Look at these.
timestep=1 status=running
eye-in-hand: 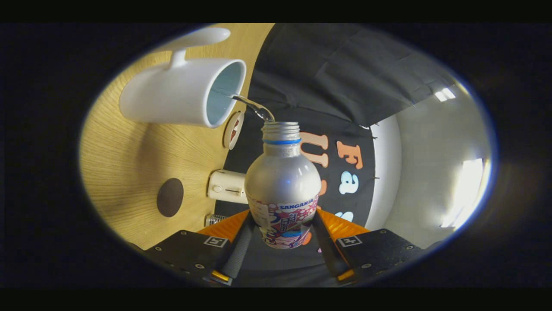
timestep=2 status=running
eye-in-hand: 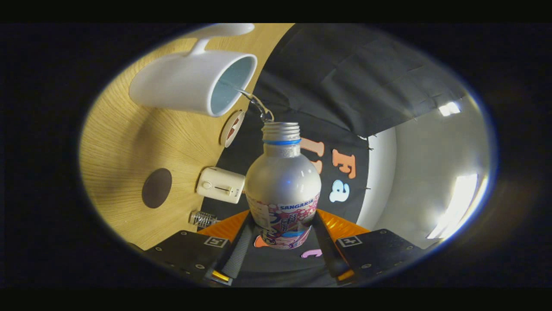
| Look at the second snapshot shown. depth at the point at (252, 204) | 113 millimeters |
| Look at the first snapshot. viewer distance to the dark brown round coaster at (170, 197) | 178 millimeters |
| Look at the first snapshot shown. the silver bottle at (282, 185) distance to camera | 95 millimeters |
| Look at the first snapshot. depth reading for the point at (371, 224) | 1382 millimeters |
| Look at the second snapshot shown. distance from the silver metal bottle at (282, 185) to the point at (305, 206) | 29 millimeters |
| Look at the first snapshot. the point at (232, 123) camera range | 488 millimeters |
